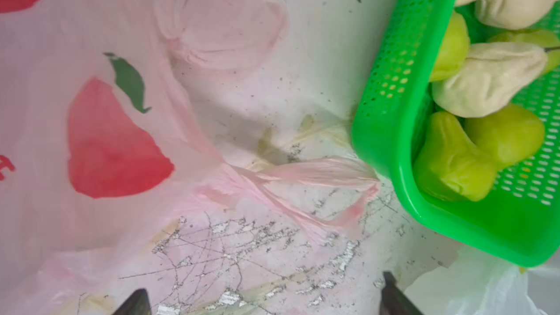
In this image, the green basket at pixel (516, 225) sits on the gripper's right.
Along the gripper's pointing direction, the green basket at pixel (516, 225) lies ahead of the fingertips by 178 mm.
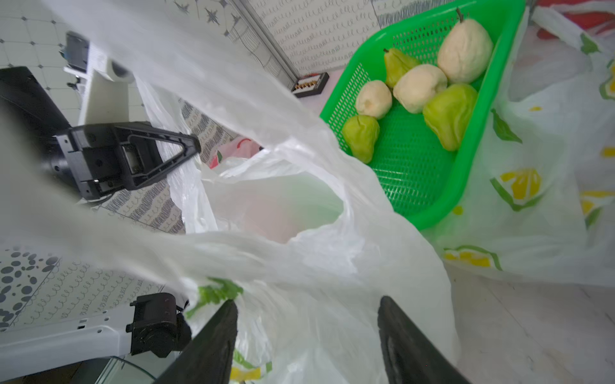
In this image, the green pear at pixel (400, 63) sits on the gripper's right.
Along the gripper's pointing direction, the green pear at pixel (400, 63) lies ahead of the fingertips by 397 mm.
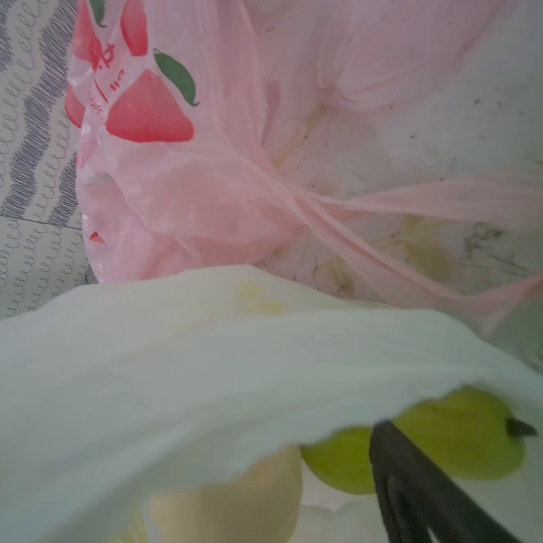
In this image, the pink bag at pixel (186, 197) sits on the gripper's left.
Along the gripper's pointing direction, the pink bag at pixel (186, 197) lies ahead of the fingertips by 117 mm.
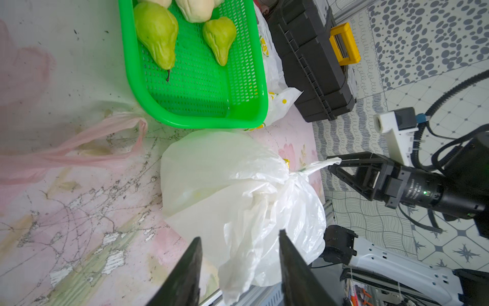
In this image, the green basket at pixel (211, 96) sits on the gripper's left.
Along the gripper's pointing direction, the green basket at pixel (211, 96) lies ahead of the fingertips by 336 mm.
